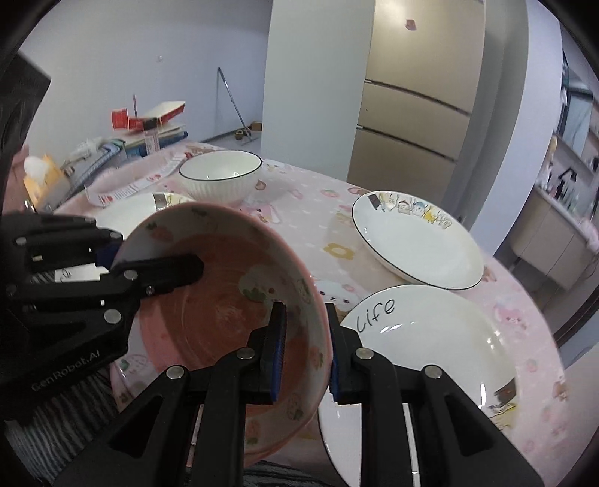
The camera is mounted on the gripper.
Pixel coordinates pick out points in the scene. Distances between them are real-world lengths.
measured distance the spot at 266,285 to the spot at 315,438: 12cm
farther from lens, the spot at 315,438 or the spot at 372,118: the spot at 372,118
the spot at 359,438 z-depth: 12cm
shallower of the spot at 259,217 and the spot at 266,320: the spot at 266,320
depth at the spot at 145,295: 9cm
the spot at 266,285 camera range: 13cm
